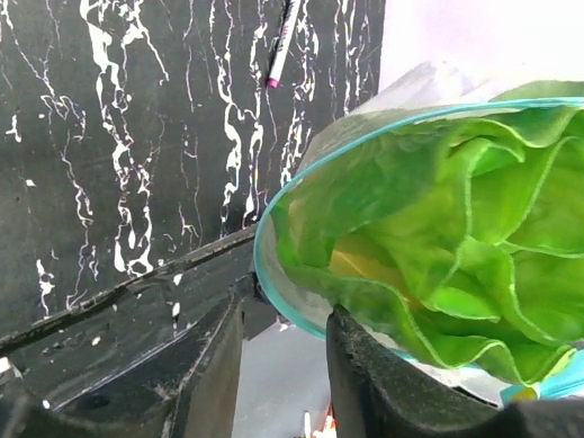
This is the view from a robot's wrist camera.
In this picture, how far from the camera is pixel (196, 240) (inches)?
Approximately 18.2 inches
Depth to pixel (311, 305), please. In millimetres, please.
Approximately 154 millimetres
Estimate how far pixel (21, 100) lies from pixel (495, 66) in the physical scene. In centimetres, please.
Approximately 64.6 centimetres
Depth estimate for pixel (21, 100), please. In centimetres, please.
Approximately 29.4 centimetres
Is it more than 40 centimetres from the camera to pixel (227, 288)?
Yep
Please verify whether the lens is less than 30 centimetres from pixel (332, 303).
Yep
